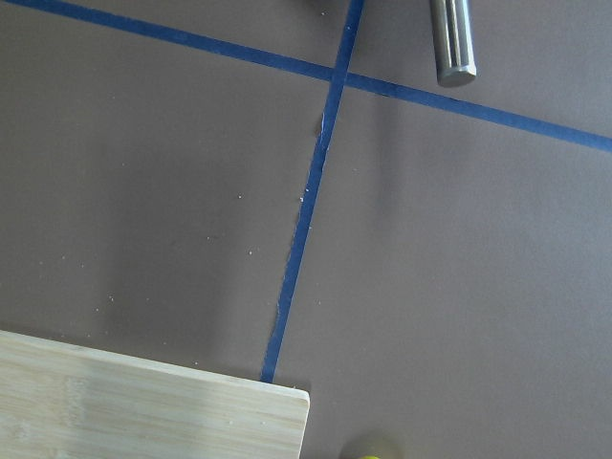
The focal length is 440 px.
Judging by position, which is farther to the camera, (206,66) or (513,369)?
(513,369)

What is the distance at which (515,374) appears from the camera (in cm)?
35.2

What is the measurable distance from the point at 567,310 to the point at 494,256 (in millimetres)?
74

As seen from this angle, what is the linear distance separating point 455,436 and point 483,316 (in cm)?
9.9

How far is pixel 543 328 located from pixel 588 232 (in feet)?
0.272

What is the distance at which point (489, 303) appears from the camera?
0.347m

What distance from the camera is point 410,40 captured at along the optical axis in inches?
13.08

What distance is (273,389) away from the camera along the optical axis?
1.109ft

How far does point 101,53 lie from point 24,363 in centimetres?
23.6

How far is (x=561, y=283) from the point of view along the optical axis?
348mm

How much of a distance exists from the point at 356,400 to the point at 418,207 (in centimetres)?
15.9

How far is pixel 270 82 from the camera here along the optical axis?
0.331m

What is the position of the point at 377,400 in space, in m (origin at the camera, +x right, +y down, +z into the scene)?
(0.055, 0.136, 0.349)

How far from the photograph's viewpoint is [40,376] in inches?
12.80

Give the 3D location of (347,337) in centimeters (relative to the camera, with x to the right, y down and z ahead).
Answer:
(3.2, 8.5, 34.5)

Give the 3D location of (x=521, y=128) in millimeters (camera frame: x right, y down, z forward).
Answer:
(164, -76, 339)

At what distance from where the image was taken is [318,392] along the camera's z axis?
347 mm

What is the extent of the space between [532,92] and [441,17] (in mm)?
155

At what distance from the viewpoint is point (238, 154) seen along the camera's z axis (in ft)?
1.096
